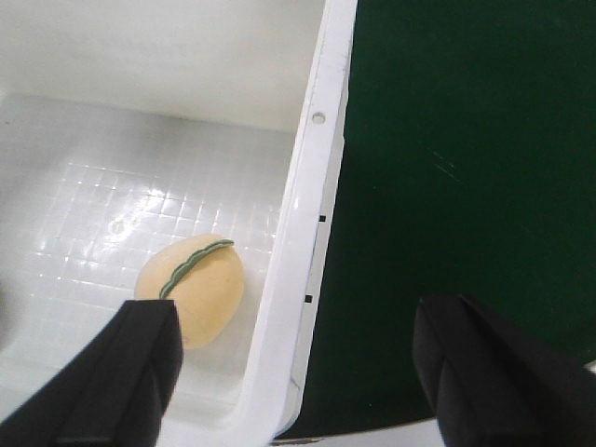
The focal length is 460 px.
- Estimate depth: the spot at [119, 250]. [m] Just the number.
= 0.389
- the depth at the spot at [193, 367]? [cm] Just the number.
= 34.9
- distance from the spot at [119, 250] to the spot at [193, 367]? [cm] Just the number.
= 11.8
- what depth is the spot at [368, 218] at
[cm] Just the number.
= 38.3
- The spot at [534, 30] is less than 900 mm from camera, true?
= Yes.
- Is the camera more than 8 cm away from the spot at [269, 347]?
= Yes.
